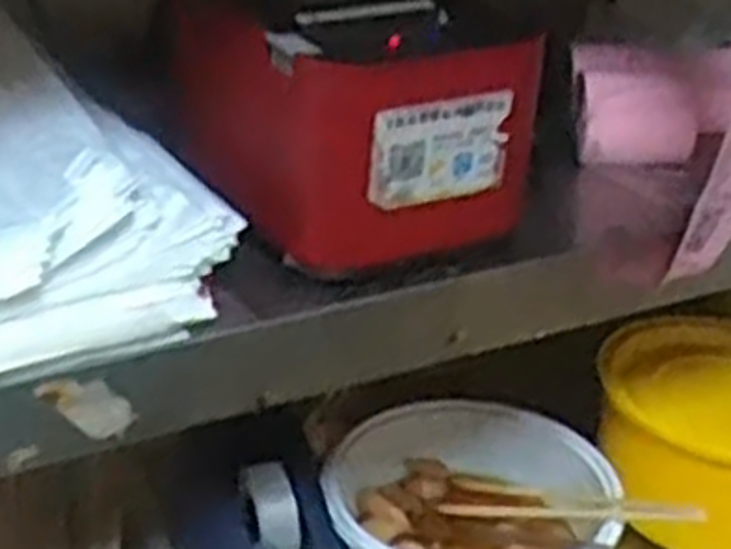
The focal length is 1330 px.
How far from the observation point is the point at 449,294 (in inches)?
23.46

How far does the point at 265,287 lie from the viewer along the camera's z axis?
1.884ft

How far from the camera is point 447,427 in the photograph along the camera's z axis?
0.852 m

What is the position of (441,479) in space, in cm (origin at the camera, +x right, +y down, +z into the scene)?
(4.8, 12.8, 83.6)

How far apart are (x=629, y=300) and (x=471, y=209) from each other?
0.355ft

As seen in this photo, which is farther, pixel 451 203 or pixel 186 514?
pixel 186 514

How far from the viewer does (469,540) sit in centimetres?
79.8

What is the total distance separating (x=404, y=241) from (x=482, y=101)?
0.067 metres

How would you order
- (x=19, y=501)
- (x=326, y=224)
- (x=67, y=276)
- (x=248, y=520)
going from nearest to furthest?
(x=67, y=276), (x=326, y=224), (x=248, y=520), (x=19, y=501)

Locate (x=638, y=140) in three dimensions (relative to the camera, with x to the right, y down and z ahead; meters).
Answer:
(0.139, -0.068, 0.679)

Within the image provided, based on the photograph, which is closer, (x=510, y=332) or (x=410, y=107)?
(x=410, y=107)

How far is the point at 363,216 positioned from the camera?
55.5 cm

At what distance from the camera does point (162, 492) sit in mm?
789

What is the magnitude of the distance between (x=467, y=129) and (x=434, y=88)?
0.090ft

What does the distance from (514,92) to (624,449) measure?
12.13 inches

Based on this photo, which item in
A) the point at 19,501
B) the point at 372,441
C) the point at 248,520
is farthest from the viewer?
the point at 372,441

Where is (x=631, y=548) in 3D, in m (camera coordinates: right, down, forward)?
(0.158, 0.162, 0.793)

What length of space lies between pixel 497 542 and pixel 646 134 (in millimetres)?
260

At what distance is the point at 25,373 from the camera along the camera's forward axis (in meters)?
0.498

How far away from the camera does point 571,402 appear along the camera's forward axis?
89.5cm

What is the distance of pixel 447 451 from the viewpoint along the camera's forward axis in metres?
0.847

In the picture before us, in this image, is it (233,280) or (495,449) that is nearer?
(233,280)

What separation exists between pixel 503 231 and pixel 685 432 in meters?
0.256
